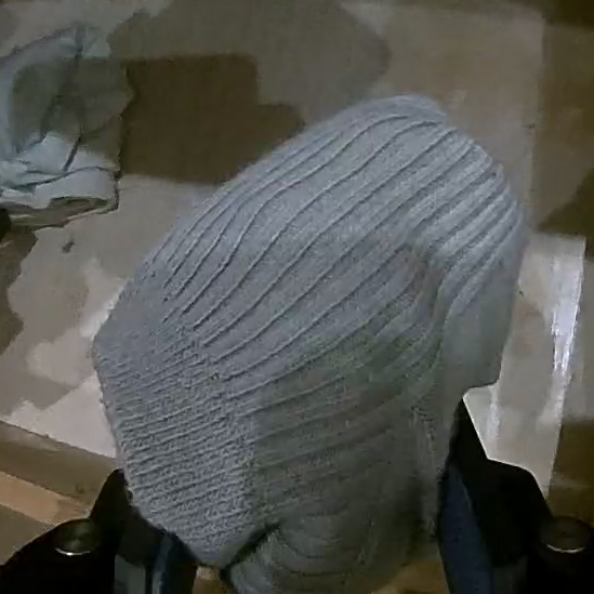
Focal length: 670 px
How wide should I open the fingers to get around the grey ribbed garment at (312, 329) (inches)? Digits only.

2.1

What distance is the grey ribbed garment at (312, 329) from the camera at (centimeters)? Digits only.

8.8

